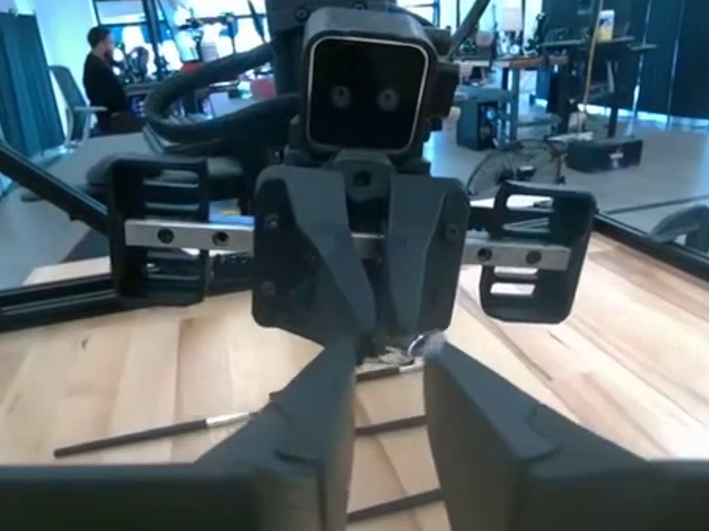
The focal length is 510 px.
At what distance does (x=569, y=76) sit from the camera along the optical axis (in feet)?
13.882

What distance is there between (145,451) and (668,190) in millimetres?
3868

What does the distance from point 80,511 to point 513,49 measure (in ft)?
16.785

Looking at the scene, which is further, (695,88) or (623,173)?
(695,88)

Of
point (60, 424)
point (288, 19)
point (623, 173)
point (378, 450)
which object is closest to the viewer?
point (288, 19)

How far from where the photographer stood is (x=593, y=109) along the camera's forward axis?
4.461 metres

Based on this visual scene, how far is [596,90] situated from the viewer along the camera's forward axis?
14.108ft

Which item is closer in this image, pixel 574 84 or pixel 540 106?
pixel 574 84

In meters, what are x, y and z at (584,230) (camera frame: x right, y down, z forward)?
(0.092, -0.014, 0.207)

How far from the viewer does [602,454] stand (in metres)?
0.061

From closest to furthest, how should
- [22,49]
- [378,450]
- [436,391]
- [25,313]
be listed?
[436,391] < [378,450] < [25,313] < [22,49]

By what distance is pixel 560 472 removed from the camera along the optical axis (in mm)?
57

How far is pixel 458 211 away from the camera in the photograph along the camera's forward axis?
18.0cm

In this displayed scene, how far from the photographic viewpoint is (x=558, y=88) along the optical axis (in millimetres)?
4349

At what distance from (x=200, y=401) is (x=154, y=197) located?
24.2 cm

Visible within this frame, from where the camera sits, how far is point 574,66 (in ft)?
13.744

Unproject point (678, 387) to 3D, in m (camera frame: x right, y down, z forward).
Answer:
(0.237, 0.089, 0.374)

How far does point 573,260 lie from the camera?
208 mm

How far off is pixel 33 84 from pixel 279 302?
5.212 meters

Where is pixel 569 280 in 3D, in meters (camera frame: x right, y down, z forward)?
(0.089, 0.006, 0.212)

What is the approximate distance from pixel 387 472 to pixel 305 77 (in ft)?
0.780

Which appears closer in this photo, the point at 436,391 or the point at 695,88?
the point at 436,391

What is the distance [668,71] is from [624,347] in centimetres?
515.8
